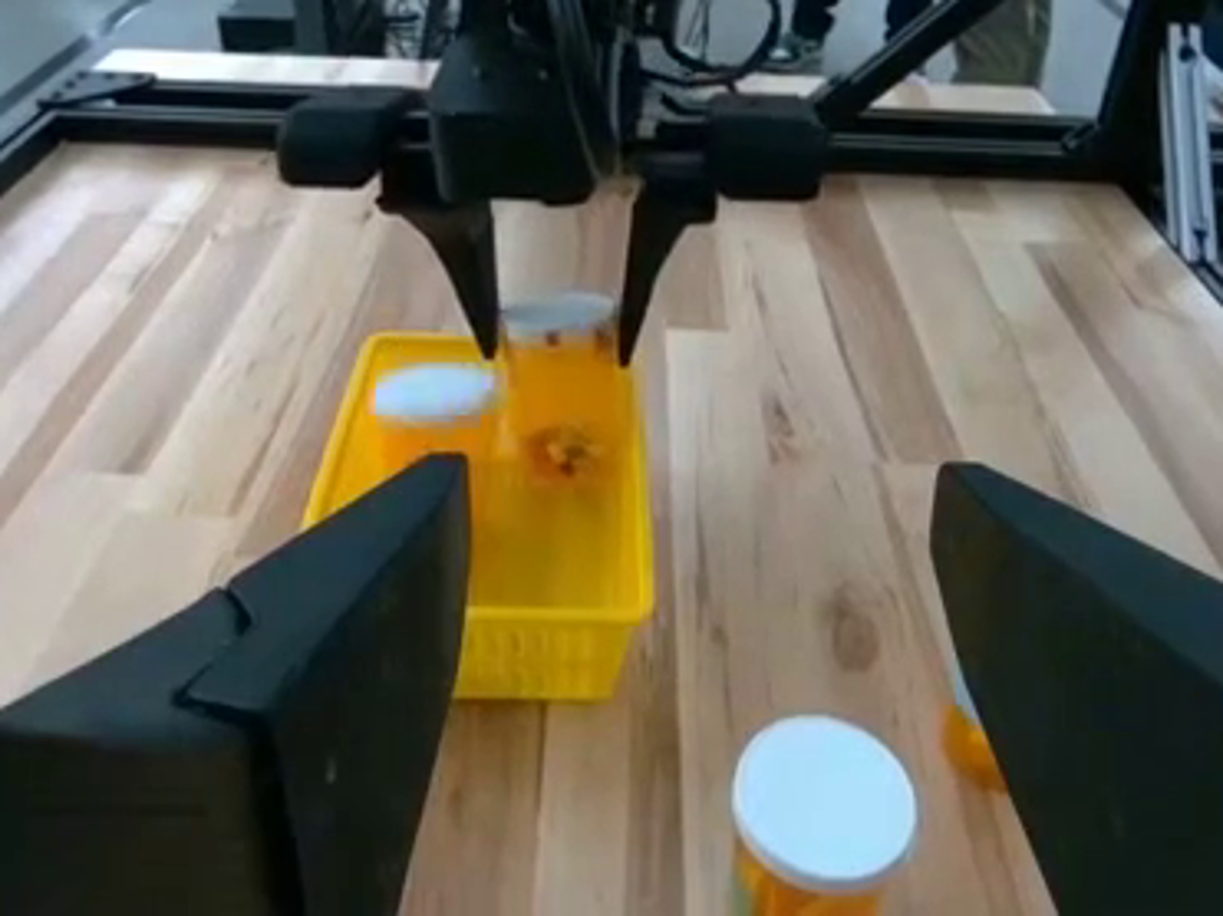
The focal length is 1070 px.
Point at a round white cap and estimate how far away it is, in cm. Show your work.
Location: (822, 789)
Edge pixels: (733, 803), (914, 803)
Apparent size = 914 − 733 = 181 px
Actual size ≈ 4.5 cm
Depth = focal length × actual size / apparent size = 1070 × 4.5 / 181 = 26.6 cm
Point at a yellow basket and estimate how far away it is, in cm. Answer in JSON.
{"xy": [565, 565], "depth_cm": 41.4}
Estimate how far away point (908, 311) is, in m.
0.58
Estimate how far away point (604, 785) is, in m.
0.34
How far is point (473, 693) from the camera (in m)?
0.35
